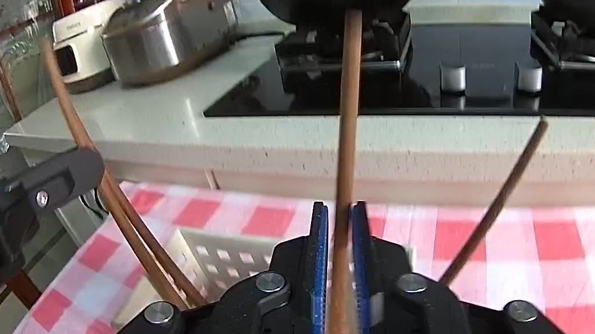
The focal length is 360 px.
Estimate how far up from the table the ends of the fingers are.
The tips are 19.5 cm up.
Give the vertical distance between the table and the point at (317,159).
Its height is 7.8 cm.
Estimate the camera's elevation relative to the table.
The camera is at 28.9 cm.
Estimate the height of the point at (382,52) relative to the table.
It's 11.8 cm up.
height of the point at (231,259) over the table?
It's 13.0 cm up.
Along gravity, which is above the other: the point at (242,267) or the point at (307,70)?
It's the point at (242,267).
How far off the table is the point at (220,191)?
It's 0.0 cm up.
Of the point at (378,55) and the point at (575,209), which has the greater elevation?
It's the point at (378,55).
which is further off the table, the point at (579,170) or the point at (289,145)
It's the point at (289,145).
